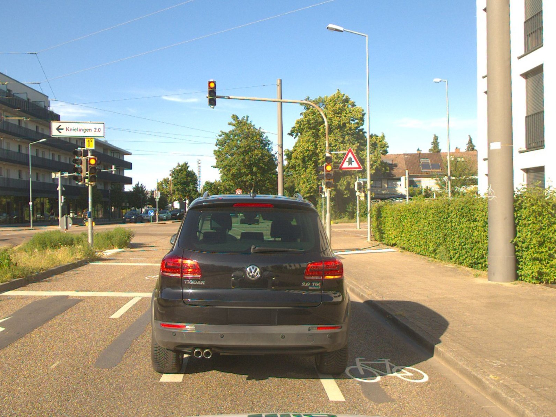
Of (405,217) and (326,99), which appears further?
(326,99)

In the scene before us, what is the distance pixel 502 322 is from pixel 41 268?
30.7ft

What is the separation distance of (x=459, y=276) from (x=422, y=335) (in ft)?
18.6

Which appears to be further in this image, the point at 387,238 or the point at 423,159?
the point at 423,159

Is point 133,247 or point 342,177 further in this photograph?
point 342,177

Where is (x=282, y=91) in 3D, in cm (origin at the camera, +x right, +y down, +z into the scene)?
(39, -1030, 5188)

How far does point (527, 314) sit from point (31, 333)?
6400 millimetres

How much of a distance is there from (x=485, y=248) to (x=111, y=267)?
30.3ft

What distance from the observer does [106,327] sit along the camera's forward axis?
7.25 meters

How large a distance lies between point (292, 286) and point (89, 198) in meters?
73.8

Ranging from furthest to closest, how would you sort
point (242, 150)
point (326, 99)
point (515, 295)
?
point (242, 150), point (326, 99), point (515, 295)

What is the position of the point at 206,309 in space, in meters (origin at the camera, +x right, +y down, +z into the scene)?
(-0.59, 0.80, 4.61)

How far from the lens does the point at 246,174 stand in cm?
6950

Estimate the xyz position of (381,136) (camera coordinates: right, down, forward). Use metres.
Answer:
(9.41, -6.25, 51.52)

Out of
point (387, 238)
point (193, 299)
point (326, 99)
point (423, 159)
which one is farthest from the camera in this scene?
point (423, 159)

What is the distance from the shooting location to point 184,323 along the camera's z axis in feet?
15.0

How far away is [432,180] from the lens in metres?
73.0

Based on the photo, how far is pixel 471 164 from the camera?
63.2 metres

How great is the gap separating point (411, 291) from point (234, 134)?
60265 mm

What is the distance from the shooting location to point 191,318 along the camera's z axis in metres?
4.61

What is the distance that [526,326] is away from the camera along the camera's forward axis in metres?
6.90

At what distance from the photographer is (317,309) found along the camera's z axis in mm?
4642

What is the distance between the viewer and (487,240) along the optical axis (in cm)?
1223
